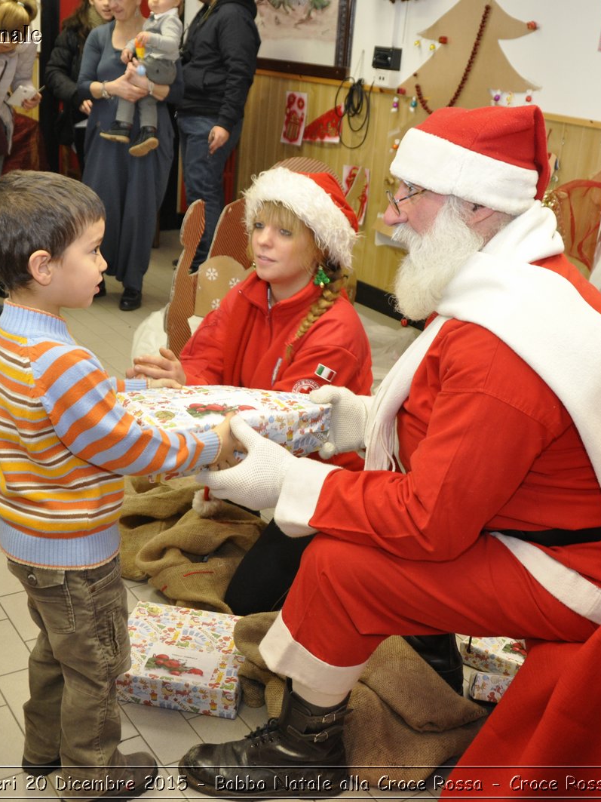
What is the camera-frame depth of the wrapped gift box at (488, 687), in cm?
224.0
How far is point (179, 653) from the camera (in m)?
2.146
